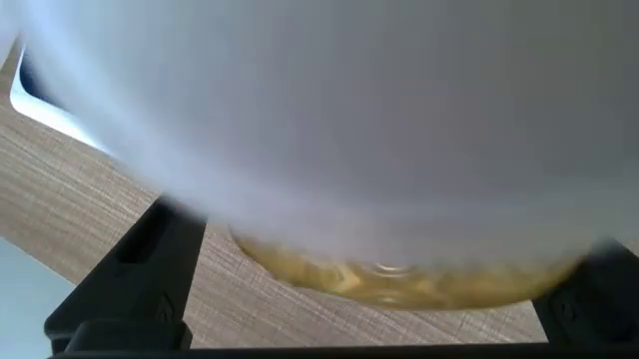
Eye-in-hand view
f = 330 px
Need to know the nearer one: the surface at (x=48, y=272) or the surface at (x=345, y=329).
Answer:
The surface at (x=48, y=272) and the surface at (x=345, y=329) differ in depth, and the closer of them is the surface at (x=345, y=329).
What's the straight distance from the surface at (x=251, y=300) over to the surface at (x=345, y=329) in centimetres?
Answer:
The straight-line distance between the surface at (x=251, y=300) and the surface at (x=345, y=329) is 5.7 centimetres.
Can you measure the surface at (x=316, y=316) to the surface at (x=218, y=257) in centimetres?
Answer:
The Euclidean distance from the surface at (x=316, y=316) to the surface at (x=218, y=257) measures 6.7 centimetres.
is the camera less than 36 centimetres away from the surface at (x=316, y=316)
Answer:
Yes.
